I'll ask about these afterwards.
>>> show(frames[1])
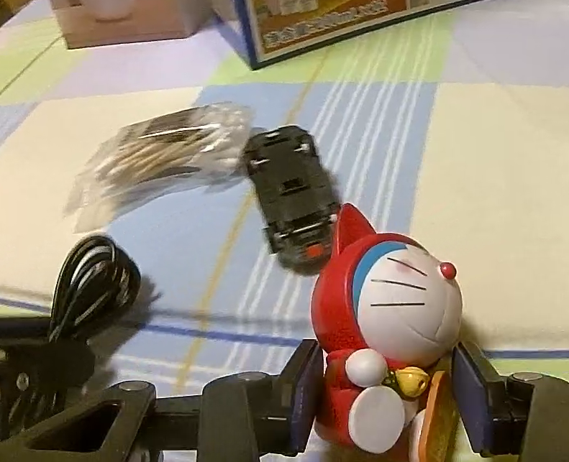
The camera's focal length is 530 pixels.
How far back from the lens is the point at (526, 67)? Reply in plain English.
Somewhere near 11.4 inches.
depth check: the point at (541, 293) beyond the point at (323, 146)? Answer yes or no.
no
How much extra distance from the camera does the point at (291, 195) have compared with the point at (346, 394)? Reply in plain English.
The point at (291, 195) is 4.0 inches farther back.
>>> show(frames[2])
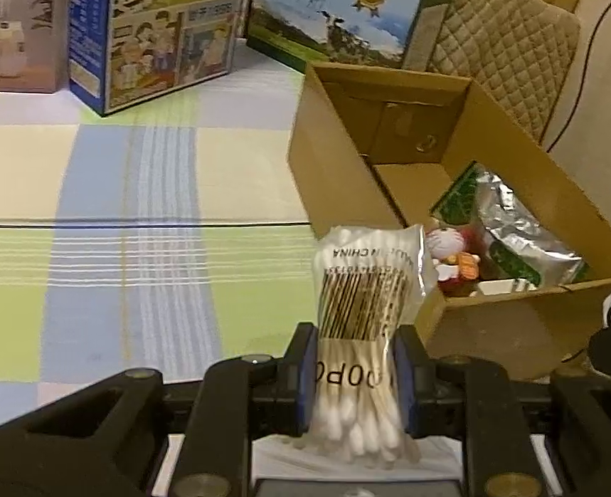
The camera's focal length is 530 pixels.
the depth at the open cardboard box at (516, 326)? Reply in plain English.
Its depth is about 13.9 inches.
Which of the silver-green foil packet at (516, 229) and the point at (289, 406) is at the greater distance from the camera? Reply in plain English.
the silver-green foil packet at (516, 229)
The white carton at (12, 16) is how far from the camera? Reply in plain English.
About 21.0 inches from the camera.
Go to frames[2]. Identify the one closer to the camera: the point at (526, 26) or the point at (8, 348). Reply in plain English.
It looks like the point at (8, 348) is nearer.
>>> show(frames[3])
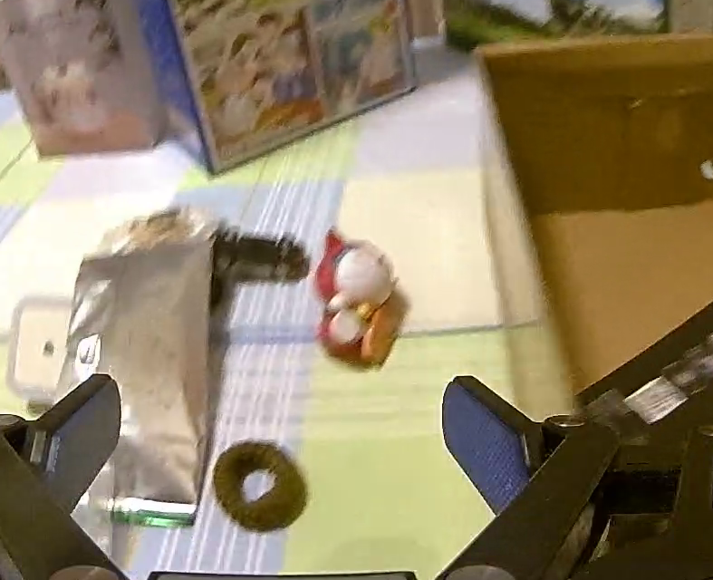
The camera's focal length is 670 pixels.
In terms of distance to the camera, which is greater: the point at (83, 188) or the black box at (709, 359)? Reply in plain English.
The point at (83, 188), by depth.
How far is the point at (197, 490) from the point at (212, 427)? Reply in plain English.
Approximately 1.8 inches.
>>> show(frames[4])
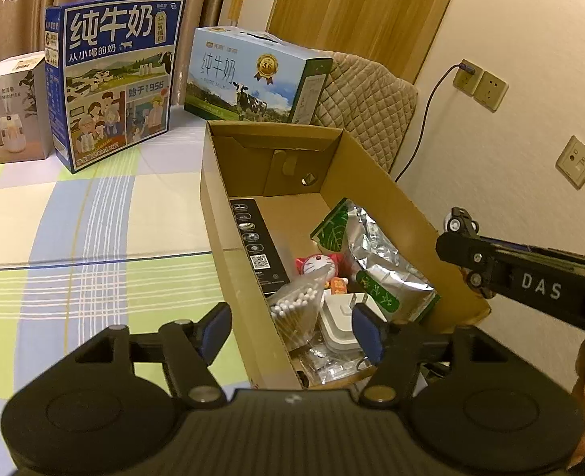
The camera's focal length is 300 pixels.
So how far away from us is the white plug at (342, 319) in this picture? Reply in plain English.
Estimated at 11.2 inches.
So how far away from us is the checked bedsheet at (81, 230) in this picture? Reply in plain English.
It's about 13.2 inches away.
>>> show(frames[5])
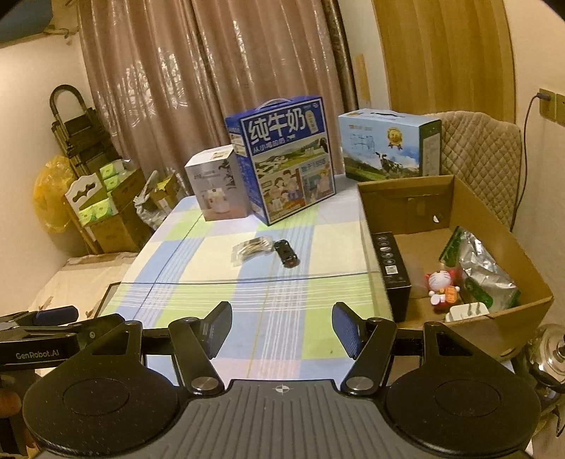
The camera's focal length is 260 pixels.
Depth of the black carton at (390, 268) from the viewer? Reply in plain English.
I'd say 13.7 inches.
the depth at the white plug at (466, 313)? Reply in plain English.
I'd estimate 10.6 inches.
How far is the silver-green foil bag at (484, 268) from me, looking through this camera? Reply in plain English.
12.3 inches or so.
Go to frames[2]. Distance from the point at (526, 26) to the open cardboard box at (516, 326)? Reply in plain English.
Just about 30.6 inches.
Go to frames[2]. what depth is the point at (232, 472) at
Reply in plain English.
The point at (232, 472) sits about 2.6 inches away.
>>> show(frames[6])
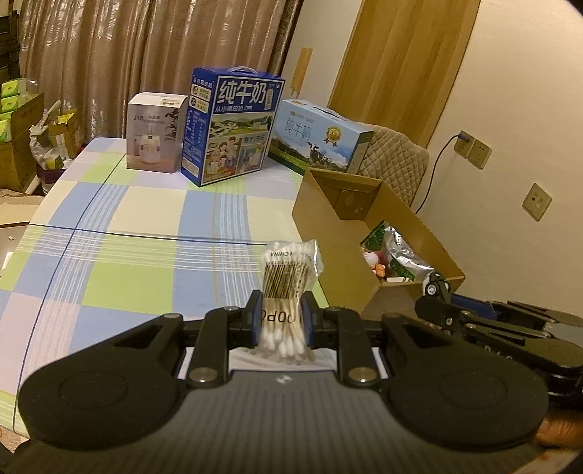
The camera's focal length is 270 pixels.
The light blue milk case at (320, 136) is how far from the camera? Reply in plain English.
29.5 inches from the camera.
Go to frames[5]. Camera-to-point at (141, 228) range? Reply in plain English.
53.7 inches or so.
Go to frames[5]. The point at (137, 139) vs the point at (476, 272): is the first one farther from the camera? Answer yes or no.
yes
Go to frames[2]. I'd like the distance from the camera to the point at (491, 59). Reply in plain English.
Somewhere near 36.4 inches.
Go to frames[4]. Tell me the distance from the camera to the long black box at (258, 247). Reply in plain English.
Estimated at 11.4 inches.
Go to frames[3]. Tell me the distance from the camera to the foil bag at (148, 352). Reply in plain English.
Somewhere near 14.1 inches.
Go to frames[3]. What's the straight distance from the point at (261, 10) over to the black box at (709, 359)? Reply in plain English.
Just about 16.6 inches.
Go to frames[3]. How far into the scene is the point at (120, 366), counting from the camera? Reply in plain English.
The camera is 13.6 inches from the point at (120, 366).
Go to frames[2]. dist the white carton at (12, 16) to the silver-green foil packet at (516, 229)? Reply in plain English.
Roughly 24.8 inches in a straight line.
